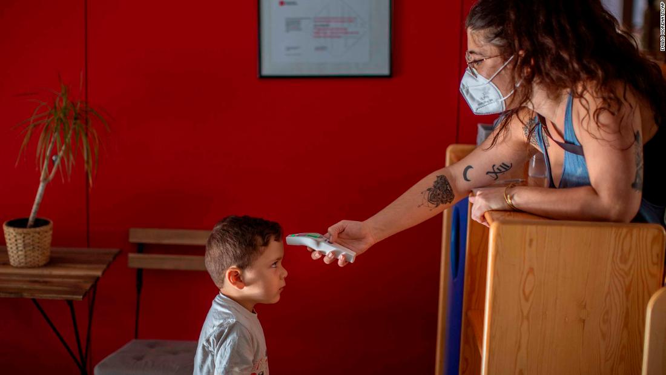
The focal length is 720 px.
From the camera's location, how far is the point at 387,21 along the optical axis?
291 cm

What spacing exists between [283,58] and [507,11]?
1.42 metres

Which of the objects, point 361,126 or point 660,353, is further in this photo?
point 361,126

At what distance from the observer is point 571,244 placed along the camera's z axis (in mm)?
1552

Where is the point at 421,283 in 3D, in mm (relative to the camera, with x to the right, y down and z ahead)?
(386, 422, 3143)

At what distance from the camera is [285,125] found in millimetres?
3051

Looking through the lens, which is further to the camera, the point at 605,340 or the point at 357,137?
the point at 357,137

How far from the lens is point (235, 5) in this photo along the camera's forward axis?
299cm

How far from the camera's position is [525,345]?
1.61 metres

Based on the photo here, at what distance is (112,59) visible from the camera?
306 centimetres

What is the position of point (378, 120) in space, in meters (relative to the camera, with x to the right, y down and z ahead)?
(0.19, -0.28, 3.01)

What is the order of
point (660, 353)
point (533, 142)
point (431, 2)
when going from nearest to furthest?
point (660, 353), point (533, 142), point (431, 2)

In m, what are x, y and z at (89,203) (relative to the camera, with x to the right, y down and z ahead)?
(-1.08, 0.07, 3.17)

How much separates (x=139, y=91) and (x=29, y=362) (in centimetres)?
138

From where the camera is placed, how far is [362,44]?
9.63ft

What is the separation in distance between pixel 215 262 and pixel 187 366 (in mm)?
793

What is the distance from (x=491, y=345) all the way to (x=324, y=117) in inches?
63.3

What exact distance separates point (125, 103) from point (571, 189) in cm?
206

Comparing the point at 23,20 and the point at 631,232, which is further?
the point at 23,20

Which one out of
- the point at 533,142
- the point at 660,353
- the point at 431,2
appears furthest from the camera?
the point at 431,2

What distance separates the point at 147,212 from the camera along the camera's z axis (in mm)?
3164

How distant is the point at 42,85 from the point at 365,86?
55.3 inches

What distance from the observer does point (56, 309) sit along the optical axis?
10.7 ft
